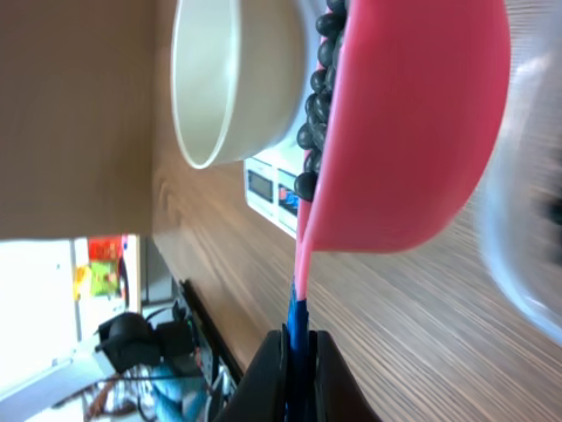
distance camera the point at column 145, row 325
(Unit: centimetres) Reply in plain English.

Measured from the camera, the point at column 145, row 325 is 62 centimetres away.

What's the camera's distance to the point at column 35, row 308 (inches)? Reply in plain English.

From the lens, the point at column 35, row 308 is about 98 inches away.

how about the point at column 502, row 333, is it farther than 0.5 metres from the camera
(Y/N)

N

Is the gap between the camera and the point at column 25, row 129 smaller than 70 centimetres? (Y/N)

N

